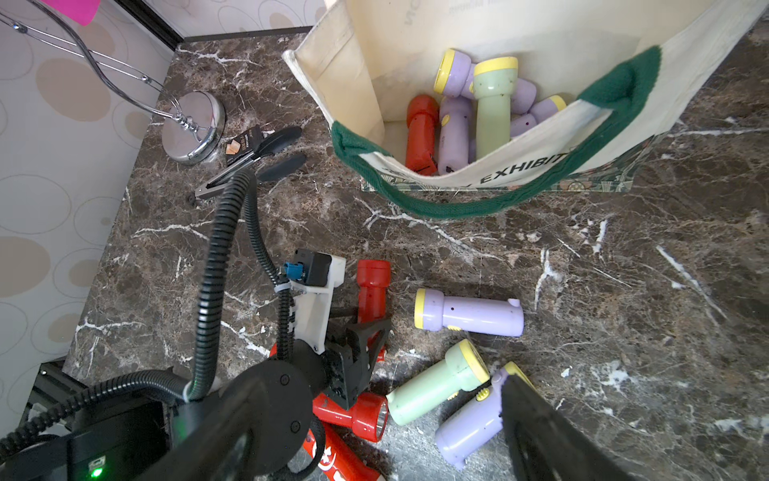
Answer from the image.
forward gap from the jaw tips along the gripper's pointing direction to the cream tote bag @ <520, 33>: 31 centimeters
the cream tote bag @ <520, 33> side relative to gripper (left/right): right
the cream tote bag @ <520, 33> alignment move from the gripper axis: right: 15 centimeters and up: 15 centimeters
